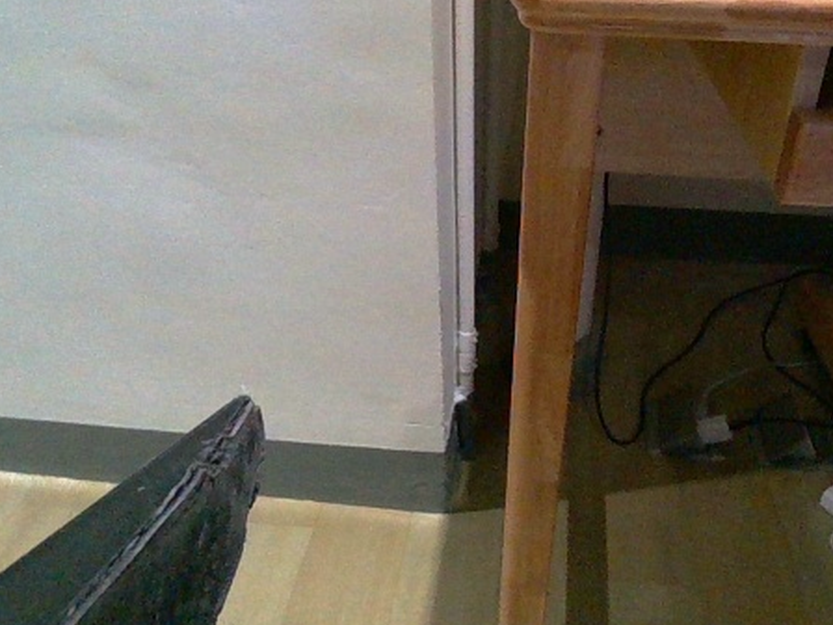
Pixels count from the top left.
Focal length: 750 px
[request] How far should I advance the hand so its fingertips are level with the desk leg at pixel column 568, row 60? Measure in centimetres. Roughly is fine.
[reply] About 30 centimetres.
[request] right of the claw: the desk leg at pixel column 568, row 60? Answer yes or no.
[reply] Yes.
